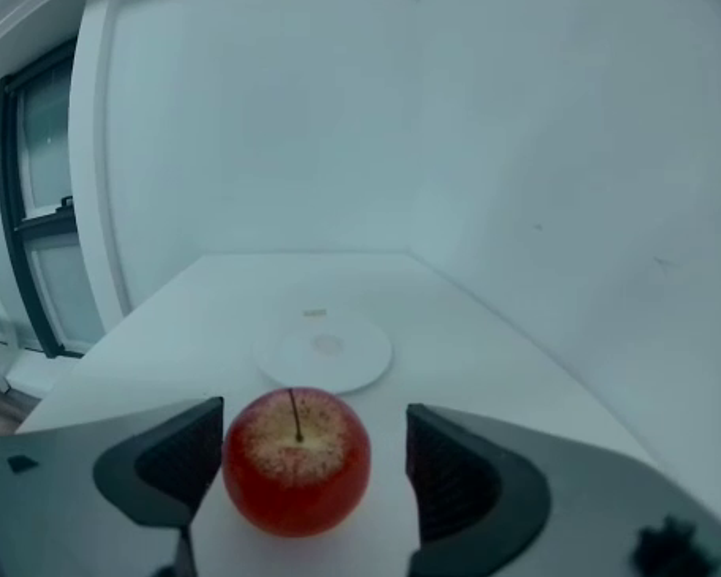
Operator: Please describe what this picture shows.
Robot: The picture shows a red apple between the two jaws of a gripper, with a round white plate behind it on a white surface.
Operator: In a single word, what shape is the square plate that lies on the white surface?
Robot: Round.
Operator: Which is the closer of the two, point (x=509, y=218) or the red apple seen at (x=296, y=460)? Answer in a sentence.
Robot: Of the two, point (x=509, y=218) and the red apple seen at (x=296, y=460), the one nearest the camera is the red apple seen at (x=296, y=460).
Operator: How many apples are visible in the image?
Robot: There is one apple visible.
